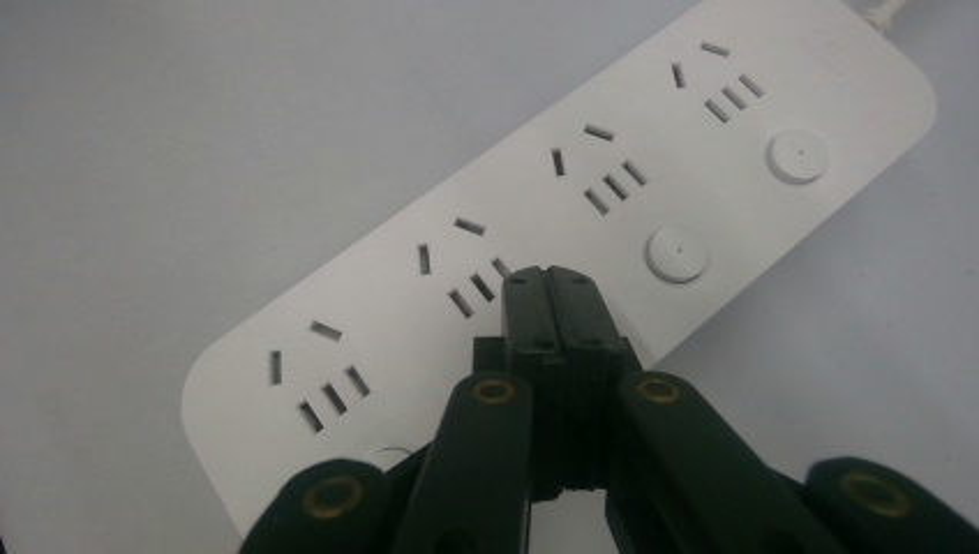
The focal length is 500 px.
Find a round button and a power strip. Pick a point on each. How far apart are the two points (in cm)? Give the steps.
Round button: pixel (677, 257), depth ≈ 11.9 cm
Power strip: pixel (656, 188), depth ≈ 12.5 cm
Offset across the image ≈ 1.8 cm
Depth offset = 12.5 − 11.9 = 0.6 cm
Straight-line distance = √(offset across the image² + depth offset²) = √(1.8² + 0.6²) = 1.9 cm
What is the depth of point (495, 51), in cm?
17.3
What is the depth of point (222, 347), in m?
0.116
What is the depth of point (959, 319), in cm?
14.7
